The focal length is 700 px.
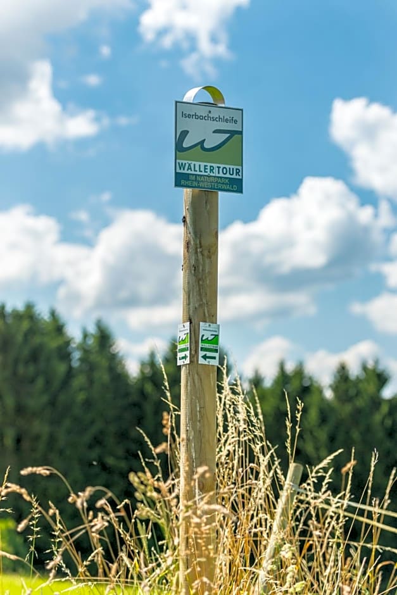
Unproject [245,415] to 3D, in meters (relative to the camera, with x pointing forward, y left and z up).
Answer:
(3.30, -0.22, -0.55)

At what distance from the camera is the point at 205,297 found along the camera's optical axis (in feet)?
9.78

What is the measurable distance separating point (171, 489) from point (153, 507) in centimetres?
26

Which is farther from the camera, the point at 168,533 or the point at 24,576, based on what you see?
the point at 24,576

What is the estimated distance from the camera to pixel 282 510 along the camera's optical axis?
2908 mm

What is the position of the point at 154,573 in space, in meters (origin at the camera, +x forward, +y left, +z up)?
(2.26, 0.14, -0.89)

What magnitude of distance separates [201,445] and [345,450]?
4969mm

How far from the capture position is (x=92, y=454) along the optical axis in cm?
753

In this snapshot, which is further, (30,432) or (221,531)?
(30,432)

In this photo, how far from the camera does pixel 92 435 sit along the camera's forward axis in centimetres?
758

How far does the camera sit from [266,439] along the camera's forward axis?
7539mm

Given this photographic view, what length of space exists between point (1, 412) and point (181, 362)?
502 cm

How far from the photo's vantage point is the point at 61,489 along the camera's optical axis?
7.39m

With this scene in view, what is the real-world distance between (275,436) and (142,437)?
4.72 ft

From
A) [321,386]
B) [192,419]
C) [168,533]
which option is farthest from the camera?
[321,386]

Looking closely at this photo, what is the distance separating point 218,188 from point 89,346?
520 centimetres

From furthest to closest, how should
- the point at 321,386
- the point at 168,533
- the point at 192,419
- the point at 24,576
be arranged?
the point at 321,386 > the point at 24,576 > the point at 192,419 > the point at 168,533

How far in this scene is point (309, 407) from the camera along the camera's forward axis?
7.59m

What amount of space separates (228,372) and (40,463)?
2.25m

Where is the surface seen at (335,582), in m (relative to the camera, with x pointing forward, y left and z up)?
(3.20, -0.63, -1.29)

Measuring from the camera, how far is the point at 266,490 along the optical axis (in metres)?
3.23

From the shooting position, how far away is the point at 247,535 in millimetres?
2973

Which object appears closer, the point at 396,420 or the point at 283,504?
the point at 283,504
